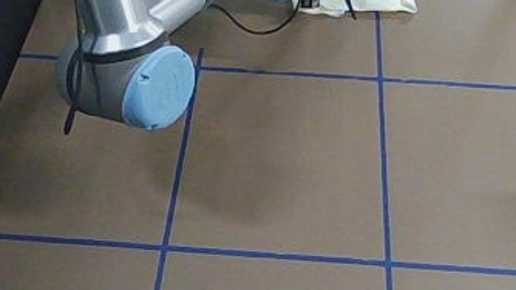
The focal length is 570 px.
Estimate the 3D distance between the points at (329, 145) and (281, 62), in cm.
22.9
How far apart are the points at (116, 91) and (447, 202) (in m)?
0.657
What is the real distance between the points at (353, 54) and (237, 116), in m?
0.300
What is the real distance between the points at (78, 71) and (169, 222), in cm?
38.7
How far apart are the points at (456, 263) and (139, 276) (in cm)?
55.4
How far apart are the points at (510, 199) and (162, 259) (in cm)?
65.1
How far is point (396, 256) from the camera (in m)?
1.008
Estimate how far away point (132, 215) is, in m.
1.058
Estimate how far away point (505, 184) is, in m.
1.093
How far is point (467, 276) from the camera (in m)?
0.991
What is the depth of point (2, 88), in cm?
124.1
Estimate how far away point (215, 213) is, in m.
1.056
